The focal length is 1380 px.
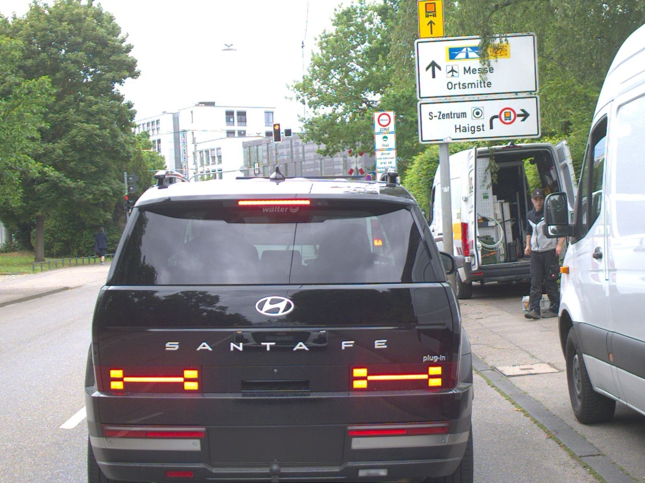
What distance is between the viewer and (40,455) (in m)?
8.93

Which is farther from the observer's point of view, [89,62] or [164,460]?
[89,62]

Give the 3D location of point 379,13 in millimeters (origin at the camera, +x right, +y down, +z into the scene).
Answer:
(2639, -10416, 63381)

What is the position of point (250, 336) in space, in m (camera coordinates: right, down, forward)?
(-0.31, 0.40, 5.91)

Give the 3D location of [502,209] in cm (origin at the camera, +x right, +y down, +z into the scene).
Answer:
(302, -53, 2324)

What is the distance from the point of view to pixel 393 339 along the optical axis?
6.03 meters

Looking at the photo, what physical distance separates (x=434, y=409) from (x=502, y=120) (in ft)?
56.3

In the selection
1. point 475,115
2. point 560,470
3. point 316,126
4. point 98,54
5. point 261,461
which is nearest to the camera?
point 261,461

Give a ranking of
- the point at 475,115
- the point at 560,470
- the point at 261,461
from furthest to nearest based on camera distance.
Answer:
1. the point at 475,115
2. the point at 560,470
3. the point at 261,461

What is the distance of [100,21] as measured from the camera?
5864 centimetres

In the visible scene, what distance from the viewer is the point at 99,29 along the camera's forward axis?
58704 mm

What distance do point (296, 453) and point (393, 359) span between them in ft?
1.93

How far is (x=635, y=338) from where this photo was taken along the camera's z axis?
799 centimetres

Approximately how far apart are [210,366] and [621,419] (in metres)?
4.30

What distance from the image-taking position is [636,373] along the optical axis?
7.94 metres

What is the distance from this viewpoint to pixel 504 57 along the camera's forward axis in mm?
22741

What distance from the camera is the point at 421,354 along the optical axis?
597 cm

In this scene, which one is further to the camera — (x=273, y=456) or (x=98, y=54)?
(x=98, y=54)

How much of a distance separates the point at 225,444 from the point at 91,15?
181 feet

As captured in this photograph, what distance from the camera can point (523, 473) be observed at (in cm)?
828

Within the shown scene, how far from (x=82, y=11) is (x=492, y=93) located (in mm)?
39961

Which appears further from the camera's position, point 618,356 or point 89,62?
point 89,62

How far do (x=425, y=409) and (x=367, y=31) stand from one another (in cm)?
5798
